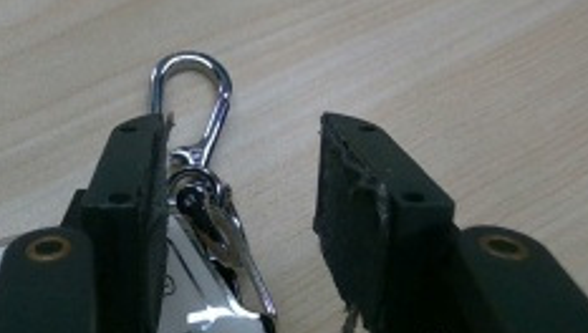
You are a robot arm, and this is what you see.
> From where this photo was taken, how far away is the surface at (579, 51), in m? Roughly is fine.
roughly 0.18 m
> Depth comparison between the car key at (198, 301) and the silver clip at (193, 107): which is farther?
the silver clip
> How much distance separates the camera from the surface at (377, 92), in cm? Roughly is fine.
roughly 16 cm
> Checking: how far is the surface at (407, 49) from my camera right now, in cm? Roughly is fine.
roughly 17 cm
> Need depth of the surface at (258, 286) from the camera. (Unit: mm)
roughly 108 mm
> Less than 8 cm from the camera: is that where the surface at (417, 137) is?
no
